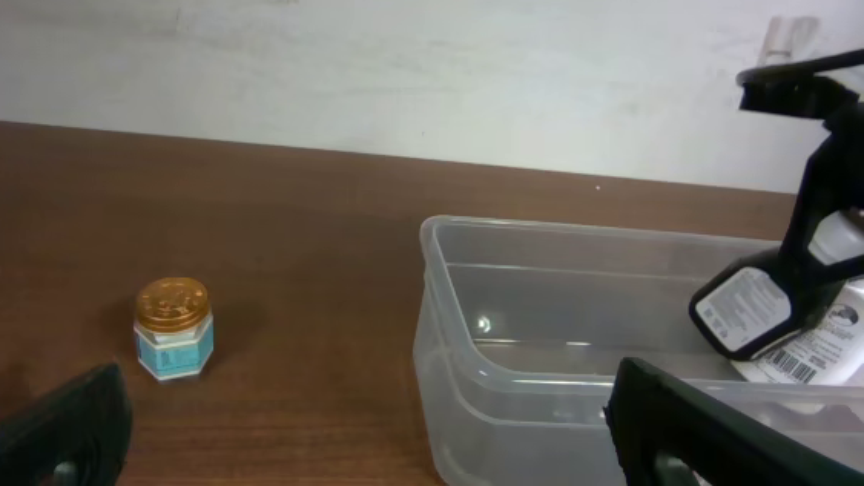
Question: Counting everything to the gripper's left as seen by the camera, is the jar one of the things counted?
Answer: yes

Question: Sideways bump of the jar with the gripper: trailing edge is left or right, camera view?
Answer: right

